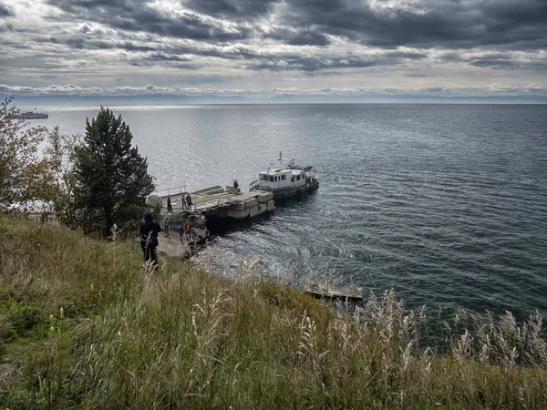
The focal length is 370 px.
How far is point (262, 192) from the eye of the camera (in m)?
51.4

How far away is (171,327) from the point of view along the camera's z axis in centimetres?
459

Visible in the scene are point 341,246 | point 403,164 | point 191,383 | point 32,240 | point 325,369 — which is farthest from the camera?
point 403,164

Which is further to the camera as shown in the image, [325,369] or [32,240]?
[32,240]

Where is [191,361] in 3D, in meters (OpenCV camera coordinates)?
(-0.88, 1.69, 4.00)

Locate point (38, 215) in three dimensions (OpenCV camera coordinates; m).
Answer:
(-15.49, 0.69, 24.48)

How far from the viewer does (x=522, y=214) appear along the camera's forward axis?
40.2 meters

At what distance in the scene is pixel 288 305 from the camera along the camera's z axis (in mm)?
9039

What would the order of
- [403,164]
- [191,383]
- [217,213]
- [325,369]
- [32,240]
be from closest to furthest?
[191,383]
[325,369]
[32,240]
[217,213]
[403,164]

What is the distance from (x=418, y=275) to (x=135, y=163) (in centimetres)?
2360

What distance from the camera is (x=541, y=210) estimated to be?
4131cm

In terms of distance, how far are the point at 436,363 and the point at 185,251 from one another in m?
27.3

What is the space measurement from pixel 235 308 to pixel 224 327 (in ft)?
1.32

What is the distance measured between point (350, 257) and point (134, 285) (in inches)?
1055

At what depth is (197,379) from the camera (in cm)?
337

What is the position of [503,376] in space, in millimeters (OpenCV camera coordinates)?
(3057, 2282, 4926)

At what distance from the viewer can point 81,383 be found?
3.30 m

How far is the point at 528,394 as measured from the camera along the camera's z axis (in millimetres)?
4277

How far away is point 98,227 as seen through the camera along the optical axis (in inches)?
1072

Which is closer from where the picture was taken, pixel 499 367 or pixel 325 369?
pixel 325 369

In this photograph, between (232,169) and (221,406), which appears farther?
(232,169)

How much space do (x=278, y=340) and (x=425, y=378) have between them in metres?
1.84

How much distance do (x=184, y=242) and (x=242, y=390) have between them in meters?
32.8
